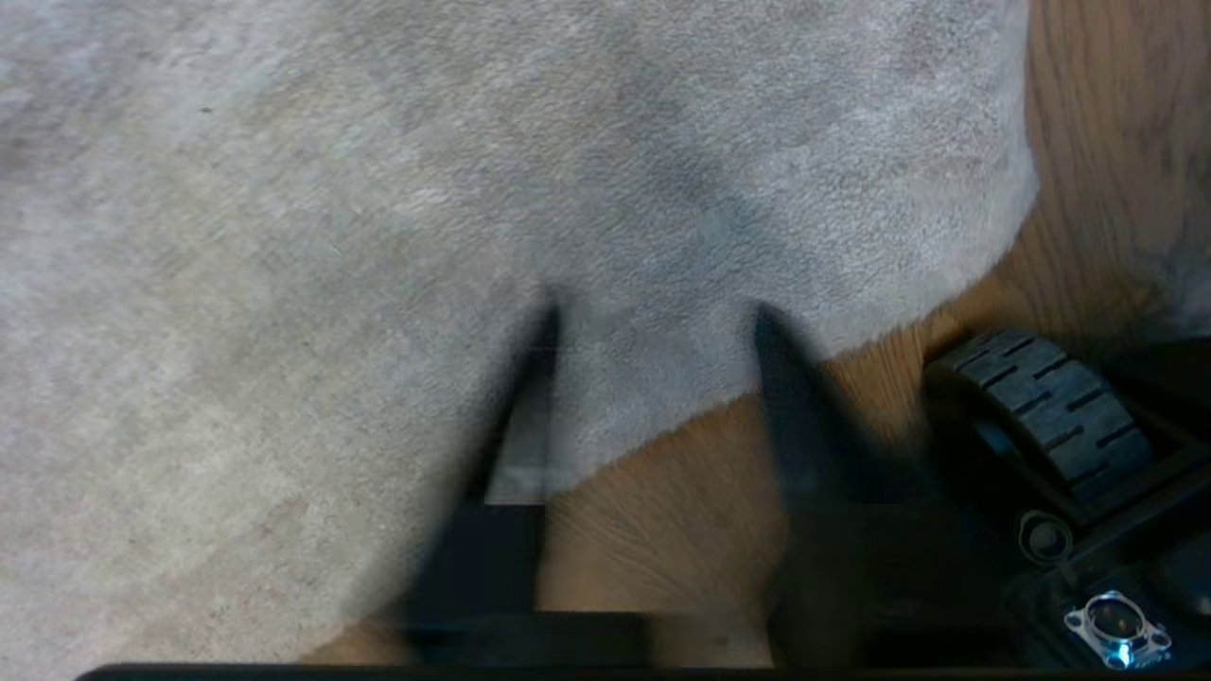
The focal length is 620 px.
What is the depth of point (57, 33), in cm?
23.0
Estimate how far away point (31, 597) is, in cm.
35.9
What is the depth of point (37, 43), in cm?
23.0
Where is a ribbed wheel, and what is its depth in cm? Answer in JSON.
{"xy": [1053, 400], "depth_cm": 36.0}
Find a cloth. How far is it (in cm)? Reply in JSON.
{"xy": [313, 176], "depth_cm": 28.0}
